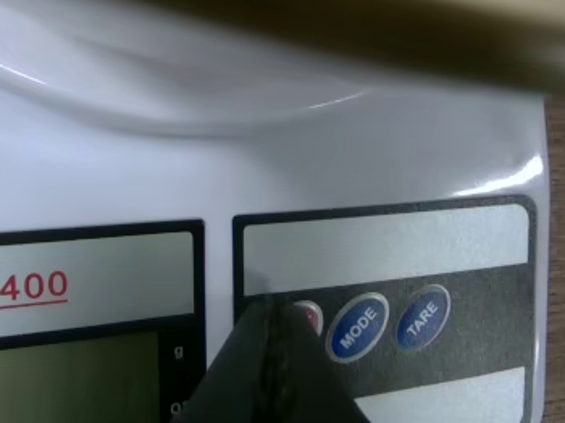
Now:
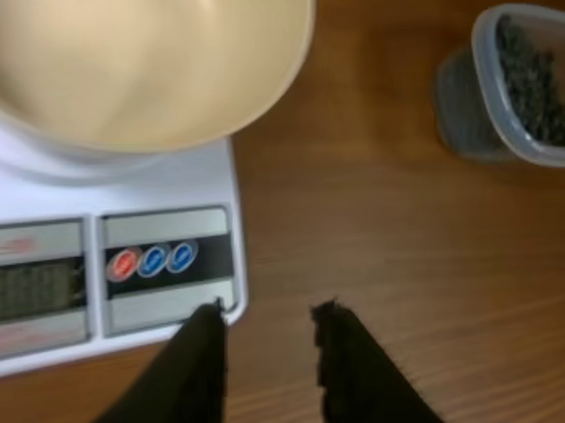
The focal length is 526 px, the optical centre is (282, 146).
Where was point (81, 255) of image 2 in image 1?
[192, 314]
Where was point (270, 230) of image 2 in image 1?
out of view
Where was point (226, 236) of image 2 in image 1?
[525, 269]
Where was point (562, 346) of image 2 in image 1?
out of view
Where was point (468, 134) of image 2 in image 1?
out of view
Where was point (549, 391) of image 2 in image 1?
out of view
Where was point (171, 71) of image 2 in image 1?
out of view
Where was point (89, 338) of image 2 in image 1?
out of view
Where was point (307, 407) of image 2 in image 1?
out of view
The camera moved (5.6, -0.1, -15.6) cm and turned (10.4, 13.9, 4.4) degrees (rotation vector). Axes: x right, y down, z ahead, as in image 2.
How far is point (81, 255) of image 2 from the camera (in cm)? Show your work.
In image 1: (192, 314)
Lens distortion: small
With the camera's turn undone = (192, 314) rotated by (-10.4, -13.9, -4.4) degrees = (58, 459)
Shift in y = 459 - 255 = 204 px
Pixels from centre = 459 - 146 = 313 px
Depth = (focal length × move down - pixels from centre × move ahead) / shift = (526 × (-0.1) - 313 × (-15.6)) / 204 = (-52.6 - (-4882.8)) / 204 = 4830.2 / 204 = 23.7 cm
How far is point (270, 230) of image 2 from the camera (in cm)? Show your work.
In image 1: out of view, so can't triangulate
Depth by eye ≈ 31.4 cm
